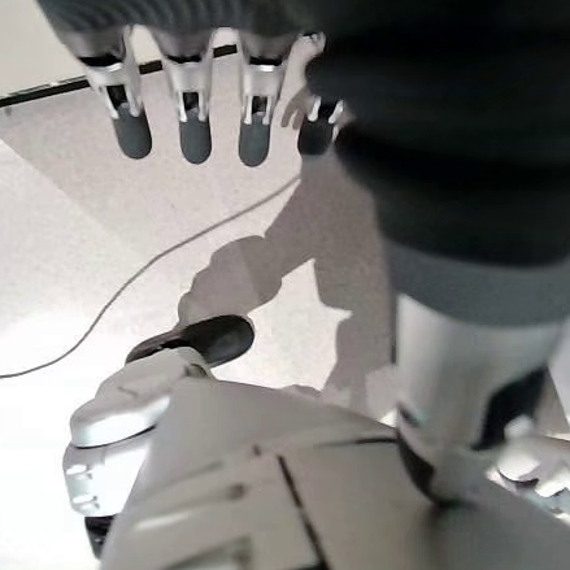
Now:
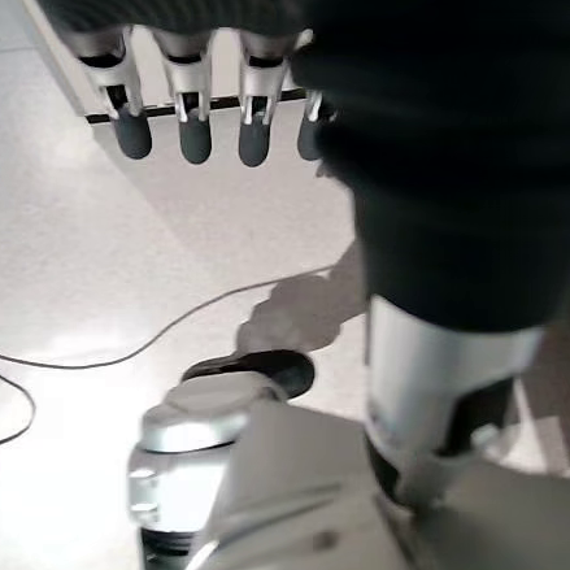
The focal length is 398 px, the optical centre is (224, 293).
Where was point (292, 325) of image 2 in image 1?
[228, 289]
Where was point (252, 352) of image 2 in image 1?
[192, 323]
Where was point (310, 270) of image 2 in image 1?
[238, 235]
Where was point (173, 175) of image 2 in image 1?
[84, 158]
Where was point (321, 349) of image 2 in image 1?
[258, 308]
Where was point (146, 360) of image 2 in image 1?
[88, 350]
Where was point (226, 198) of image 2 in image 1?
[141, 174]
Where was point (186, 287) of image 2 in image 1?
[116, 272]
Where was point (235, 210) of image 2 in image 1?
[153, 186]
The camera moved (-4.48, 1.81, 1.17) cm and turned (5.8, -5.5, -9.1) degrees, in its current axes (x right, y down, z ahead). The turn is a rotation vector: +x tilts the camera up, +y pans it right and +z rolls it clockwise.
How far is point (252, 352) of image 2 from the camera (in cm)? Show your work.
In image 1: (192, 323)
Lens distortion: small
Without the rotation = (192, 323) rotated by (-5.8, 5.5, 9.1) degrees = (222, 361)
Parallax in x = 222 - 252 = -30 px
Pixels from centre = 222 - 224 = -2 px
Depth = (focal length * move right - pixels from centre * move ahead) / parallax = (398 * (-4.48) - (-2) * 1.17) / (-30) = (-1783.04 - (-2.34)) / (-30) = -1780.7 / (-30) = 59.4 cm
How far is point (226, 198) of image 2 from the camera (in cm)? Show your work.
In image 1: (141, 174)
Lens distortion: small
Without the rotation = (141, 174) rotated by (-5.8, 5.5, 9.1) degrees = (198, 210)
Parallax in x = 198 - 226 = -28 px
Pixels from centre = 198 - 224 = -26 px
Depth = (focal length * move right - pixels from centre * move ahead) / parallax = (398 * (-4.48) - (-26) * 1.17) / (-28) = (-1783.04 - (-30.42)) / (-28) = -1752.62 / (-28) = 62.6 cm
